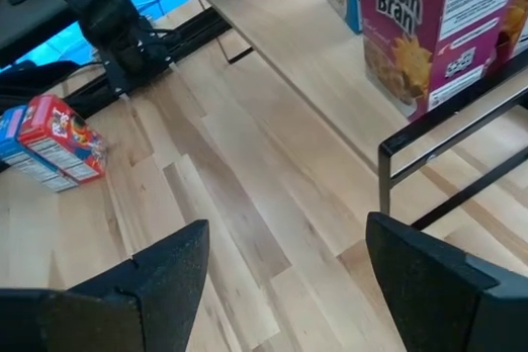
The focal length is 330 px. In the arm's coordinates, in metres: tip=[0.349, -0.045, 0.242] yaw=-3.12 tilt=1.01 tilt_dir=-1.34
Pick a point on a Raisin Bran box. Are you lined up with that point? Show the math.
Raisin Bran box: at (430, 26)
Where the gripper would land if it went straight down: (353, 338)
Gap right in the picture: about 0.074 m
Gap up in the picture: about 0.101 m
Picture right, in the arm's axes = (cos(yaw), sin(yaw)) = (cos(-3.12), sin(-3.12)) = (-1.000, -0.022)
Picture up, in the arm's axes = (-sin(yaw), cos(yaw)) = (0.022, -1.000)
Move = gap right * picture right + gap up * picture up = 0.074 * (-1.000, -0.022) + 0.101 * (0.022, -1.000) = (-0.072, -0.103) m
Goal = tip + move = (0.349, -0.045) + (-0.072, -0.103) = (0.277, -0.148) m
Length of the move = sqrt((-0.072)^2 + (-0.103)^2) = 0.126 m
Lined up (within 0.02 m)? 0.126 >= 0.02, so no
